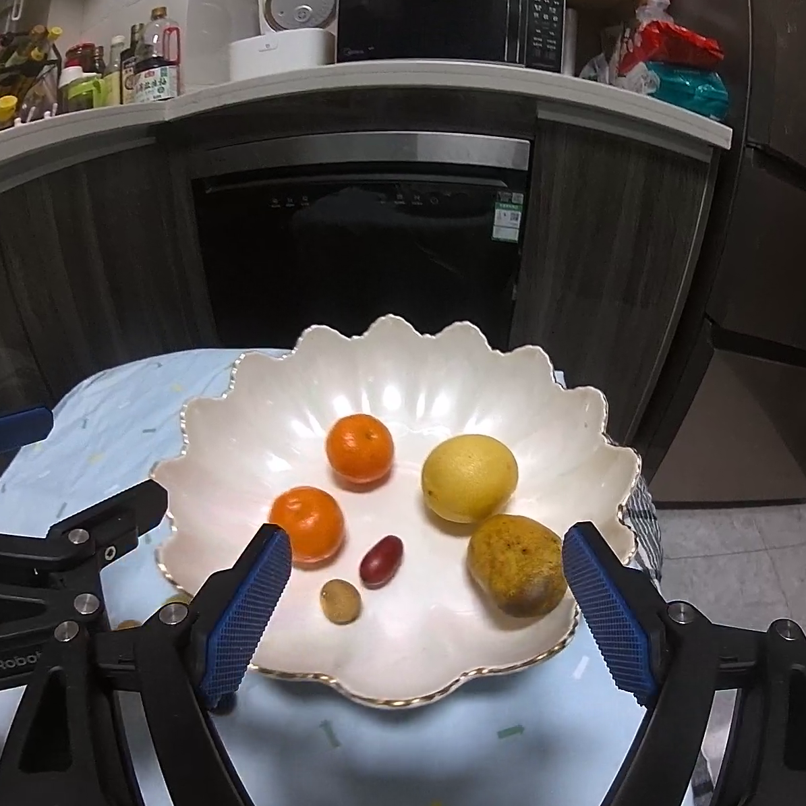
Keeping the lemon visible while masking the small tan fruit at 340,599, from which side of the image should a card slide in: right or left?
Left.

Passing an item from the spot of the red date to the spot of the brownish-yellow fruit at 518,564, which image direction does it move: left or right?
Right.

If the white scalloped bowl at 258,417 gets towed away from the middle of the image, which side goes first, right or left?
Left.

With x increasing toward the image's left edge, which of the lemon or the small tan fruit at 340,599 has the smaller x?
The lemon.

Would `dist(the small tan fruit at 340,599) < dist(the built-in dishwasher)` evaluate to true, with dist measured from the camera?
Yes.

Gust hitting the white scalloped bowl at 258,417 on its outward-facing side: would it move left or right in the photo?
Right.

